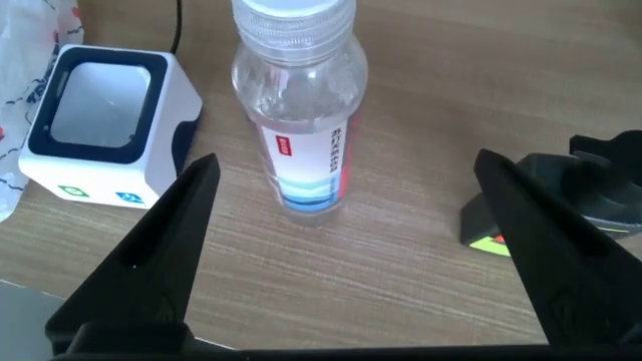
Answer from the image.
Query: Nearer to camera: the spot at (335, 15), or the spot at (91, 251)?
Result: The spot at (335, 15) is the nearer one.
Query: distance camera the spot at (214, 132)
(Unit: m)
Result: The camera is 0.310 m from the spot at (214, 132).
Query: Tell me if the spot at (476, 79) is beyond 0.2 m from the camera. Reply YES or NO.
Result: YES.
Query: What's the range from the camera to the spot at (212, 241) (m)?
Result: 0.272 m, roughly.
